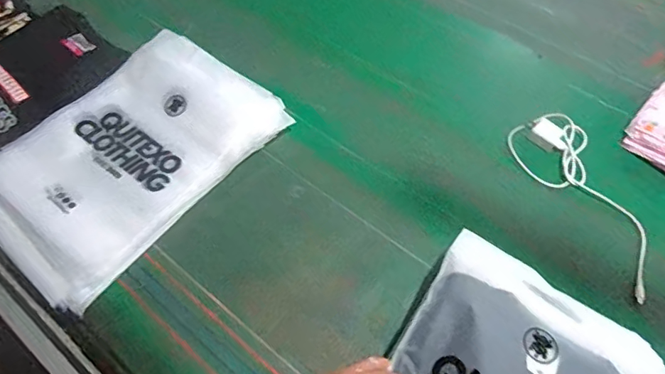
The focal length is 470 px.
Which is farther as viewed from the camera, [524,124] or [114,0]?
[114,0]

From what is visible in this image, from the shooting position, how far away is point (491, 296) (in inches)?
20.71

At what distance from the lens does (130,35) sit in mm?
993

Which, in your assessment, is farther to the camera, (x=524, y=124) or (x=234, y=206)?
(x=524, y=124)

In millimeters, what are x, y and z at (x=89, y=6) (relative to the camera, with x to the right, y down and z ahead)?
(-502, -373, 937)

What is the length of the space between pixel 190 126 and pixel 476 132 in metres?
0.48

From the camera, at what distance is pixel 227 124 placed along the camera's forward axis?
0.73 meters

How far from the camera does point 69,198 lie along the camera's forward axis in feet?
2.22

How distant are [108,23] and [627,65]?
106.1 centimetres

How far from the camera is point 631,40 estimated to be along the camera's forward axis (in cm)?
94.9

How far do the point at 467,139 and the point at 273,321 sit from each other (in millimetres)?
438

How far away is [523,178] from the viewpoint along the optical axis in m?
0.75

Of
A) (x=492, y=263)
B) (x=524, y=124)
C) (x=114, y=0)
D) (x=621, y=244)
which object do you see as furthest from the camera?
(x=114, y=0)

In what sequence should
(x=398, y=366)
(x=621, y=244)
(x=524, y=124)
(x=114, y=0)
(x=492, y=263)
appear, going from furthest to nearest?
(x=114, y=0), (x=524, y=124), (x=621, y=244), (x=492, y=263), (x=398, y=366)

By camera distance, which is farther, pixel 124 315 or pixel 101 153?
pixel 101 153

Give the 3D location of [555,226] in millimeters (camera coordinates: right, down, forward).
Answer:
(330, 57, 700)

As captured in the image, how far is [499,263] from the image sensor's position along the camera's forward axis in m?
0.57

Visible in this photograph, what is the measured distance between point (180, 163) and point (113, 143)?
12.1 cm

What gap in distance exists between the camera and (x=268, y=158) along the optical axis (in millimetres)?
732

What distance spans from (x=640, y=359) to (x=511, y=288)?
0.15 meters

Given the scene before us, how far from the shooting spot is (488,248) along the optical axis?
588 millimetres

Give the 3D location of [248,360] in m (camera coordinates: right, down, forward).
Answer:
(-0.103, 0.211, 0.585)

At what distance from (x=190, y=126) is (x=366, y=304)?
38.8 cm
